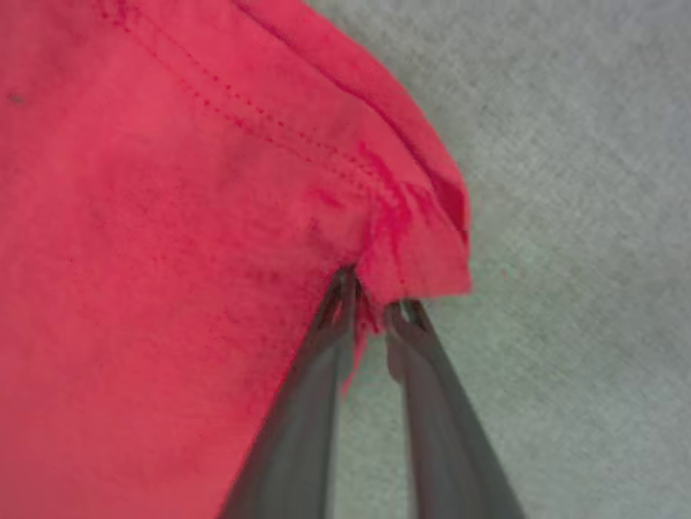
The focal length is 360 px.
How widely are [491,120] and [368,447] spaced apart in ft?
0.343

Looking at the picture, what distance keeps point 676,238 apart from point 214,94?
0.138 m

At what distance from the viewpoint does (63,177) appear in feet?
0.307

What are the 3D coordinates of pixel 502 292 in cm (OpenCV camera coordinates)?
(4.5, 0.9, 10.1)

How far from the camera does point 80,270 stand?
0.100m

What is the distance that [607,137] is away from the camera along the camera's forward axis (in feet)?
0.295

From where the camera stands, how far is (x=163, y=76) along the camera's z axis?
8.5cm

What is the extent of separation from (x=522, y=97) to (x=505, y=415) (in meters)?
0.098

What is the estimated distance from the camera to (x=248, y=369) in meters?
0.106

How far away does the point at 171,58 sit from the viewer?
83 millimetres

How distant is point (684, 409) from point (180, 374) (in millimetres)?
179

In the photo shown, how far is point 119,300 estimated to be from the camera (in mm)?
103

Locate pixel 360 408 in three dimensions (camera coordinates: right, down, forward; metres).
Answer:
(0.005, 0.046, 0.110)

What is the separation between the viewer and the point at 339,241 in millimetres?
94

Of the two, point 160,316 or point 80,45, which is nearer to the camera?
point 80,45

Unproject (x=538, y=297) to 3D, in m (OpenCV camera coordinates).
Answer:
(0.057, 0.011, 0.102)

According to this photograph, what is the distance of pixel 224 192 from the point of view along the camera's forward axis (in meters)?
0.093

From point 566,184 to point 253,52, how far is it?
0.087 m

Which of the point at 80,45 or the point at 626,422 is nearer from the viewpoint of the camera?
the point at 80,45

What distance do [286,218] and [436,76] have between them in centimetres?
5.1

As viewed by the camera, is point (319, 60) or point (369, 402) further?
point (369, 402)
